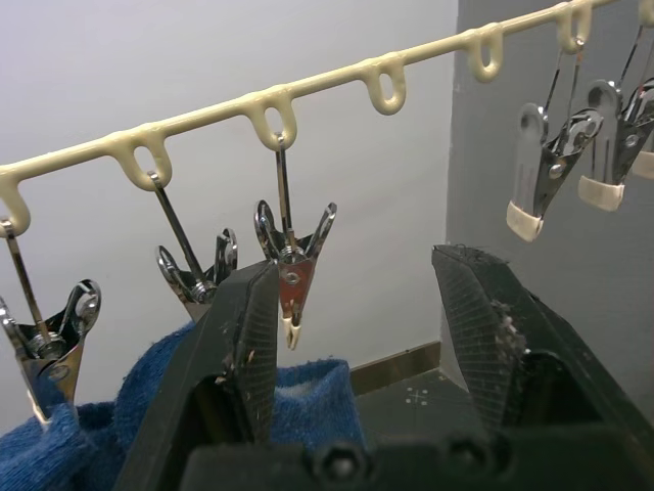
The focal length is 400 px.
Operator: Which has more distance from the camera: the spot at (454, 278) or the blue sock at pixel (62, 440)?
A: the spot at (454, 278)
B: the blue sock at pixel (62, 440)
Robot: B
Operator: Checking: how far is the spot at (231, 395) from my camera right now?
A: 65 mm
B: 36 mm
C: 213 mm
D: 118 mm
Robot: A
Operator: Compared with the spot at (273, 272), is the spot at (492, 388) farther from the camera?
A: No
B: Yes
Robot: A
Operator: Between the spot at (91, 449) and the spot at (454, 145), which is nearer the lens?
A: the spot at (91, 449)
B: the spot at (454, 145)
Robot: A
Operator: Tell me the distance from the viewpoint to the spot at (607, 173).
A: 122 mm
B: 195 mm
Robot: B
